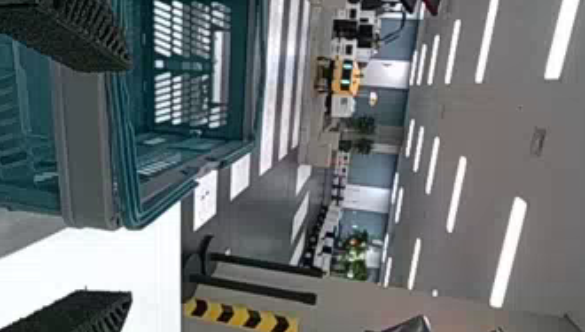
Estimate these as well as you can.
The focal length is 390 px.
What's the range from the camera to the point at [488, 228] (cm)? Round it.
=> 471
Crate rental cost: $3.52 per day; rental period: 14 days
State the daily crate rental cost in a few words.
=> $3.52 per day
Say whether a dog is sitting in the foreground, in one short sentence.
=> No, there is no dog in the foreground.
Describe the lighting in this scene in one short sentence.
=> The room is brightly lit by rows of long, white ceiling lights.
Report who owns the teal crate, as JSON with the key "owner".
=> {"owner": "can't tell from the photo"}
